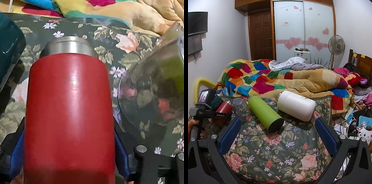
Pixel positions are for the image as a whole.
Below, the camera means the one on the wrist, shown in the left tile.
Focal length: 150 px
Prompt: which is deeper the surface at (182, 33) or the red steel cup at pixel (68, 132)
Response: The surface at (182, 33) is deeper.

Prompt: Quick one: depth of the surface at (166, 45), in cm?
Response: 9.8cm.

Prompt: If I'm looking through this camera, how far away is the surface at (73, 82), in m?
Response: 0.080m.

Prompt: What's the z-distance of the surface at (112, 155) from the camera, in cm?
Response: It's 8.1cm away.

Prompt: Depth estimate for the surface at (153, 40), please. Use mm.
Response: About 192mm from the camera.

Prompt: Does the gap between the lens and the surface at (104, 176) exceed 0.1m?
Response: no

